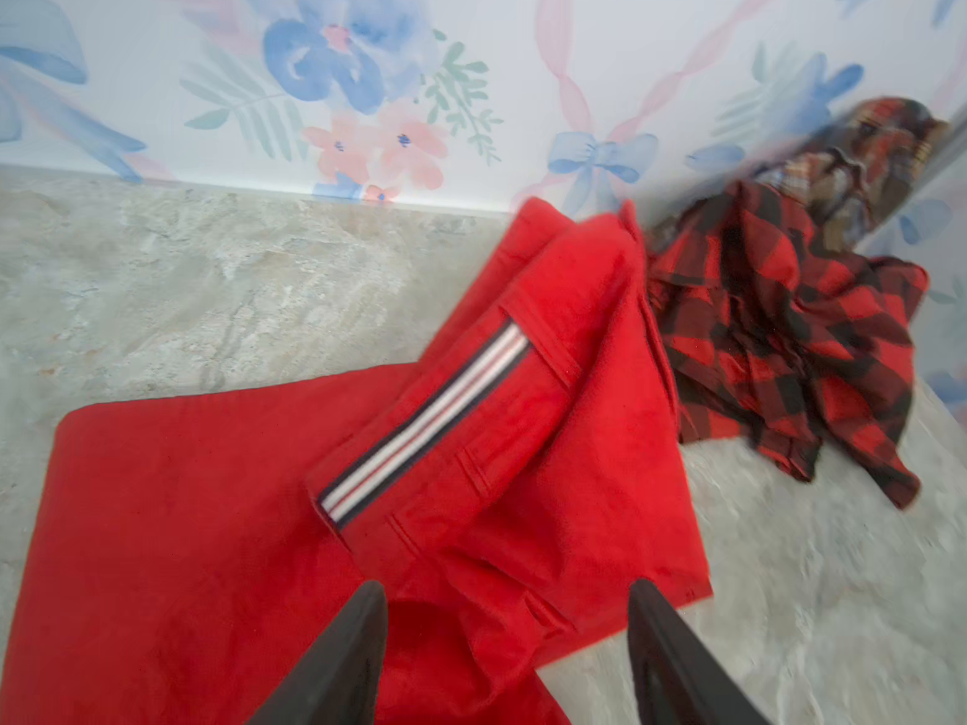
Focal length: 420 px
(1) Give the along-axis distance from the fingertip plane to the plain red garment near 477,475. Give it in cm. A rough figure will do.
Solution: 9 centimetres
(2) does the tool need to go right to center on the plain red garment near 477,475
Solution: no
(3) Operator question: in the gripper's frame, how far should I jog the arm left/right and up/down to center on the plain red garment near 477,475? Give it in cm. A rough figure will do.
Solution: 1 centimetre to the left, then 5 centimetres down
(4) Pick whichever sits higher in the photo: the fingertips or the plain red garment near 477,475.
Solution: the plain red garment near 477,475
